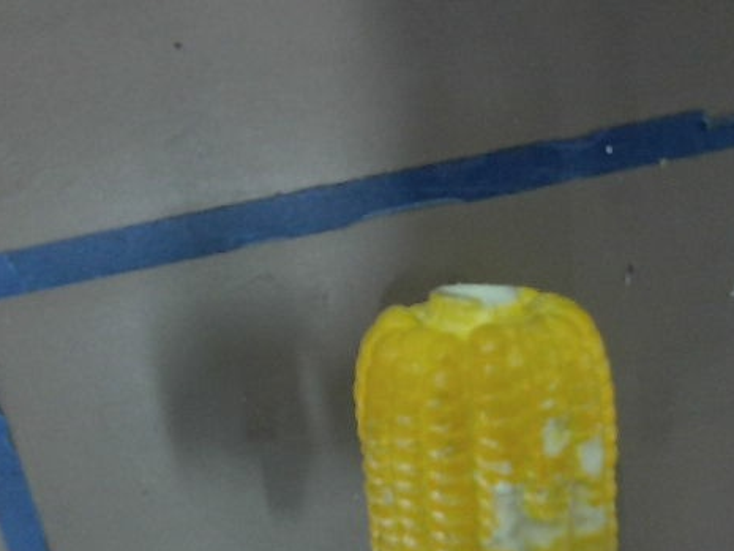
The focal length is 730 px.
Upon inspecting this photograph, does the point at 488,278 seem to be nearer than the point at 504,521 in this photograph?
No

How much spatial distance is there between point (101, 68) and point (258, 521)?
0.111m

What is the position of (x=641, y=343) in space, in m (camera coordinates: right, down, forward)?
(0.066, 0.016, 0.174)

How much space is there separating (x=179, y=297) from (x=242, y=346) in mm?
18

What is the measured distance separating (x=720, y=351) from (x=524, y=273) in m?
0.053

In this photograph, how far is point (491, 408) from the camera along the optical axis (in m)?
0.130

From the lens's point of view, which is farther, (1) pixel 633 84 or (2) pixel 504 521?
(1) pixel 633 84

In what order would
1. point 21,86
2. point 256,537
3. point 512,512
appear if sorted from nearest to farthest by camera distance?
point 512,512, point 21,86, point 256,537

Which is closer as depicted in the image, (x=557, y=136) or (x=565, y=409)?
(x=565, y=409)

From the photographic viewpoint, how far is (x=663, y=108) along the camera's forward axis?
0.536 feet

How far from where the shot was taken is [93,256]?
16.8 cm

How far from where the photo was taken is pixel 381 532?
0.146 m

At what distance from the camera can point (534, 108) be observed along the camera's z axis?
16.3cm

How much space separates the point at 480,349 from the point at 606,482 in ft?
0.120

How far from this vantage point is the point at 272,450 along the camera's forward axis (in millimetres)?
177

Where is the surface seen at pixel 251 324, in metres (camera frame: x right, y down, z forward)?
(-0.027, 0.011, 0.171)

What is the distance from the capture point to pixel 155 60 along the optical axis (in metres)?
0.160

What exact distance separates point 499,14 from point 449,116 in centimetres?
2.3

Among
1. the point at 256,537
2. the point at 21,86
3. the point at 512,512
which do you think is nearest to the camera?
the point at 512,512

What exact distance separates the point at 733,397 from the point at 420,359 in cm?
9.2

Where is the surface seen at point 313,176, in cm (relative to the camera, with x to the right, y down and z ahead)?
(-1.2, -2.2, 16.5)

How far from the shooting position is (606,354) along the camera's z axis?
0.174 m

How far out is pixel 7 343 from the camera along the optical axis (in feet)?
0.562
